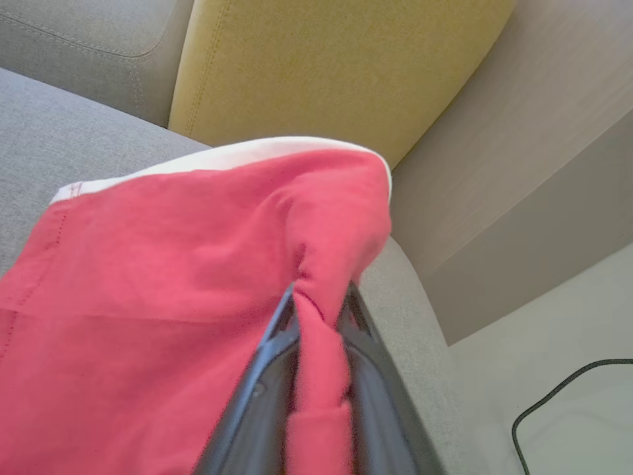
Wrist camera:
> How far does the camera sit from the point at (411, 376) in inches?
9.7 inches
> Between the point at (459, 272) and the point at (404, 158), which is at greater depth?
the point at (404, 158)
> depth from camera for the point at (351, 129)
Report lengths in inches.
16.6 inches
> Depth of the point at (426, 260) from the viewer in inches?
16.5 inches
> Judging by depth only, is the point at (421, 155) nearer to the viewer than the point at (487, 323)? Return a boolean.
true
